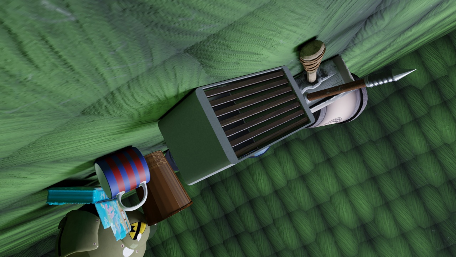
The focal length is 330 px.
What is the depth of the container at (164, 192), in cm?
88.9
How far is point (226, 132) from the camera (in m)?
0.492
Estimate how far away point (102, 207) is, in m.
0.683
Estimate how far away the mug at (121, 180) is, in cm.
60.8
